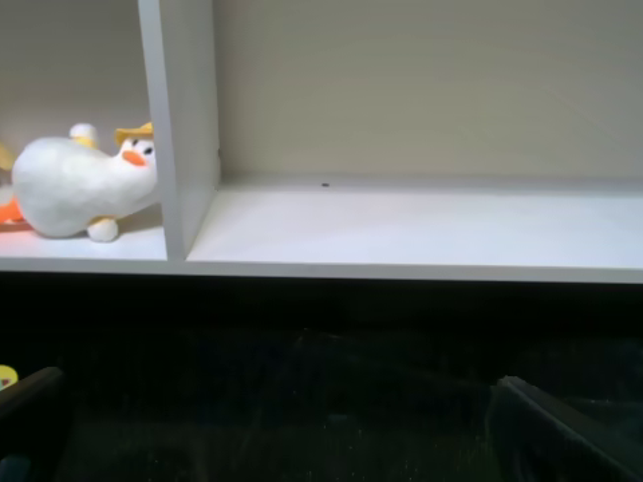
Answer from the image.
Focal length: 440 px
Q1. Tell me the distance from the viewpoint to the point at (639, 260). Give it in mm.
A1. Approximately 340 mm

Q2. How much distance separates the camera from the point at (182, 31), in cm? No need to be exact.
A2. Approximately 29 cm

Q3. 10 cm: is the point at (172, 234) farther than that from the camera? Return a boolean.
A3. True

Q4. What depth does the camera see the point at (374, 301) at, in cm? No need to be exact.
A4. Approximately 41 cm

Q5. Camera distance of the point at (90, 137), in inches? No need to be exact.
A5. Approximately 13 in

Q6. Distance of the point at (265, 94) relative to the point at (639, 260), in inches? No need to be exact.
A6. Approximately 13 in

